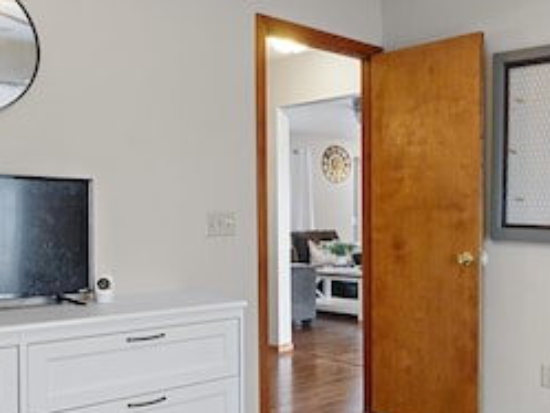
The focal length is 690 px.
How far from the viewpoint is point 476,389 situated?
335cm

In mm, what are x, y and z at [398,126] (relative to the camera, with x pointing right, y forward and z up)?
(698, 3796, 438)

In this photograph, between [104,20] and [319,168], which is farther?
[319,168]

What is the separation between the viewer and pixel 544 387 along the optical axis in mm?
3140

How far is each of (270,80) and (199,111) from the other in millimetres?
2905

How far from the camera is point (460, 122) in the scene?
3429 mm

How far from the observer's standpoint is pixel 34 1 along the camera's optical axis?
9.44 ft

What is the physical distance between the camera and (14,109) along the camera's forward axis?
9.22 ft

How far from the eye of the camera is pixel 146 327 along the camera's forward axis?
2568 mm

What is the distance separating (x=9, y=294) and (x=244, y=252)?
44.2 inches

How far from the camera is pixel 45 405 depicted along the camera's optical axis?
7.66 feet

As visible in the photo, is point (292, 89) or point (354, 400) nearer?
point (354, 400)

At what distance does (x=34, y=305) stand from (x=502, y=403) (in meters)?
2.22

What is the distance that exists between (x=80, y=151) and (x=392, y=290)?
1.80m

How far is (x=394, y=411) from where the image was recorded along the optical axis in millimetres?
3781

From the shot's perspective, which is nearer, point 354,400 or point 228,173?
point 228,173

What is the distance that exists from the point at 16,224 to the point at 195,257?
83 centimetres

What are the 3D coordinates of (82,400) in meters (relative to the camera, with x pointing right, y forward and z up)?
(-0.62, 2.41, -0.66)

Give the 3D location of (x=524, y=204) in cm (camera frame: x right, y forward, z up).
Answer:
(124, 326, 1)

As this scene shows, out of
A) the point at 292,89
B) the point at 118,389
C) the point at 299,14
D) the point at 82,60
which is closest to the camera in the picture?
the point at 118,389

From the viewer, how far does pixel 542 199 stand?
3.18 metres

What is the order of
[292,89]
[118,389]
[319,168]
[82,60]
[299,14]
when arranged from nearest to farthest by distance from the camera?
[118,389] < [82,60] < [299,14] < [292,89] < [319,168]

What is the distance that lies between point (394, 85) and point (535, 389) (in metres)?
1.81
